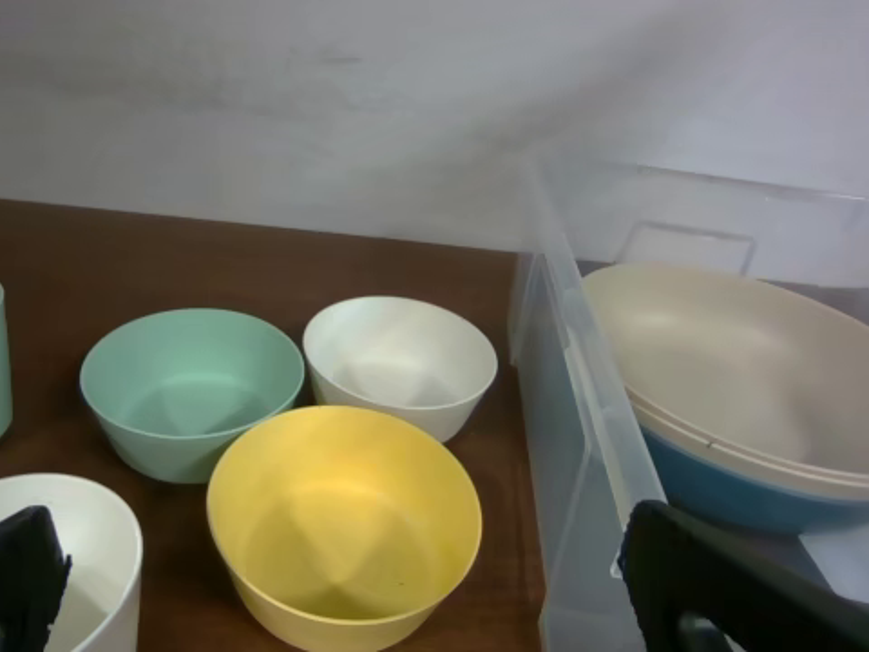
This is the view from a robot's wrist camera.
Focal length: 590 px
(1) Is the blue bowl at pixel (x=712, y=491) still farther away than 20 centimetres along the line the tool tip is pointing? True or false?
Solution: false
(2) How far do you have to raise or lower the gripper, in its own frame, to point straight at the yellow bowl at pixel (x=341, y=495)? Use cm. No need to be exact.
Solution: The gripper should go 14 centimetres down.
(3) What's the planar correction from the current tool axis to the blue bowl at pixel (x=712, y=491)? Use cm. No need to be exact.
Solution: The gripper should go 18 centimetres right and 13 centimetres down.
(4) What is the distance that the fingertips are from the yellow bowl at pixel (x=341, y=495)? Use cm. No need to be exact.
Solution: I estimate 22 centimetres.
